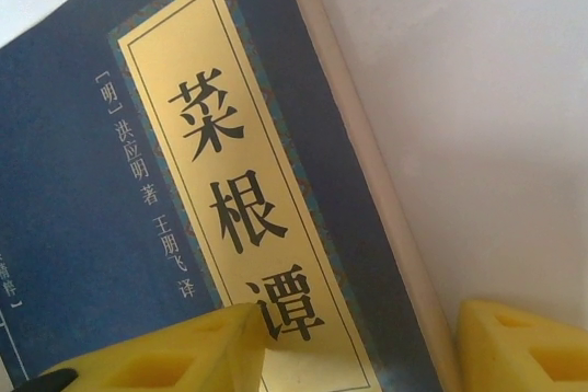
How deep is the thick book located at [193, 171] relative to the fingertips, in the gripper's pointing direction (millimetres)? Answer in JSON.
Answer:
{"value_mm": 15}
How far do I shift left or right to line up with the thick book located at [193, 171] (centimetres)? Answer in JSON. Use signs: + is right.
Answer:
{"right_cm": -4}
